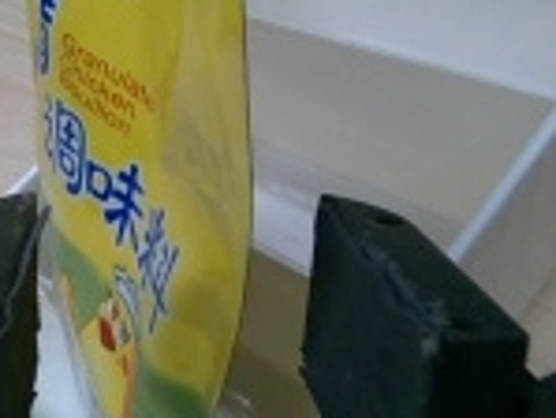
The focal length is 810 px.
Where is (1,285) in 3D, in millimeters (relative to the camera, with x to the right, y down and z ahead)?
(-27, 8, 77)

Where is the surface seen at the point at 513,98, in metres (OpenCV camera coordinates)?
(0.059, -0.029, 0.228)

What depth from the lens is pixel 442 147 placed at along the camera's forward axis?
0.838ft

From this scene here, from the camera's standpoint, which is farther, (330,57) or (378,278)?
(330,57)

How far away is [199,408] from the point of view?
0.399 ft

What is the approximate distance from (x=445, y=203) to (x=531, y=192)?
0.281 ft

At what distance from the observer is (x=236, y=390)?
248mm

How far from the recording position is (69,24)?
0.12 m

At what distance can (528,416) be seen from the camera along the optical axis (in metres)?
0.08

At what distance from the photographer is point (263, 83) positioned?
0.940 ft

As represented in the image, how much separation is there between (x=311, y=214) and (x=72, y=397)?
104mm

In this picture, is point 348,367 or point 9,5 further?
point 9,5

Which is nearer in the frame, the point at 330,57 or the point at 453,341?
the point at 453,341

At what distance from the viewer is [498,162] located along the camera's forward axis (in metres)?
0.24

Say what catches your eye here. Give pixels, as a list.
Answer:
- pouch [136, 87]

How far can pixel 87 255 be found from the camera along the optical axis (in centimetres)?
14.6

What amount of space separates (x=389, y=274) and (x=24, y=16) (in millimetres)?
359

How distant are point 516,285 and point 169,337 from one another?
12.9 cm
